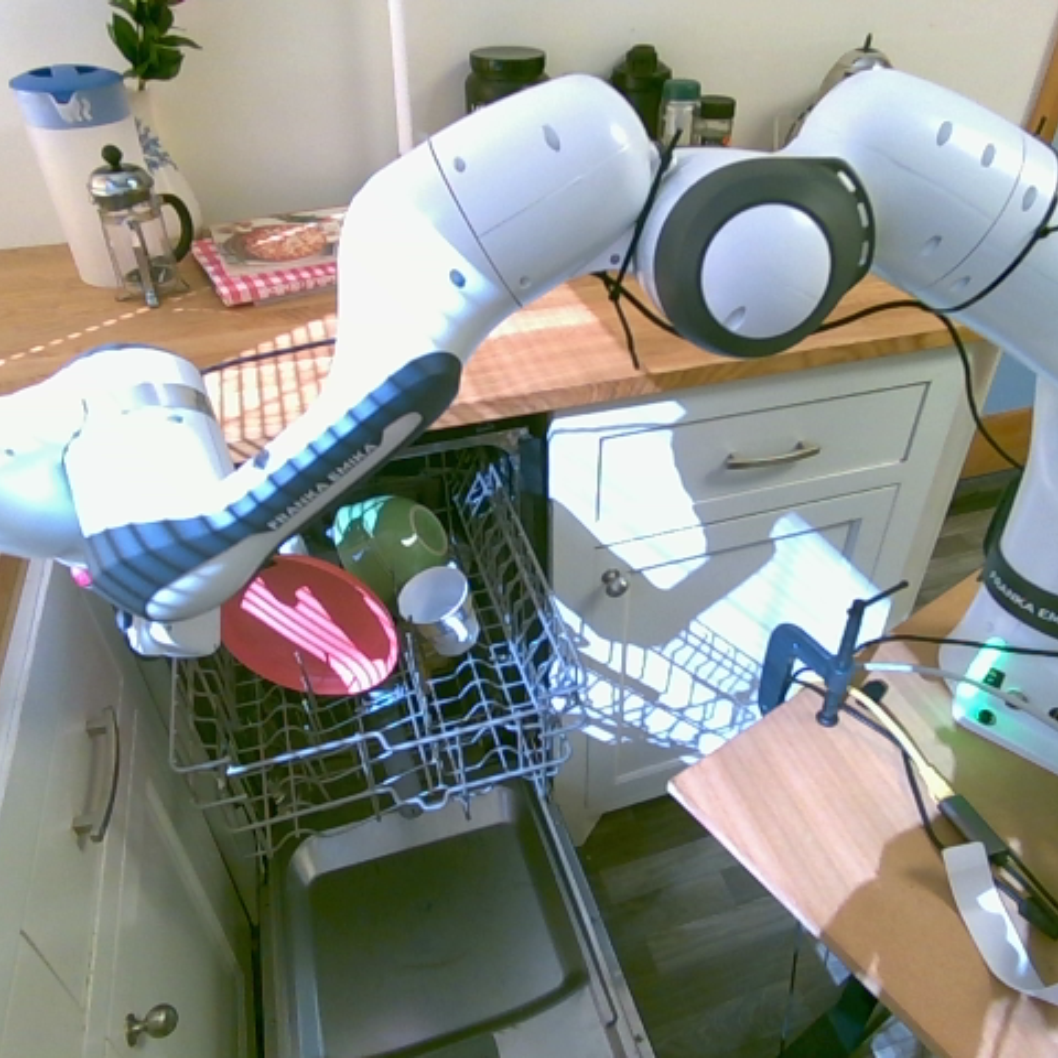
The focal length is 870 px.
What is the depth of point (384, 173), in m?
0.479
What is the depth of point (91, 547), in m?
0.503
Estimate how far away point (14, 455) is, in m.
0.518
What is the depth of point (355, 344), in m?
0.474
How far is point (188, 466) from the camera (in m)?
0.525
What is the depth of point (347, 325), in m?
0.476
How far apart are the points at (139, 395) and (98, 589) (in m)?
0.120
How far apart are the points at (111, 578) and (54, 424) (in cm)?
10.4
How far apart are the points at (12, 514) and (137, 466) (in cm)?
9.6
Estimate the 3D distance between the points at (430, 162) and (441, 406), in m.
0.133
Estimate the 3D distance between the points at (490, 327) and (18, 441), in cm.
28.9
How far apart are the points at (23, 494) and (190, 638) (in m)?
0.196
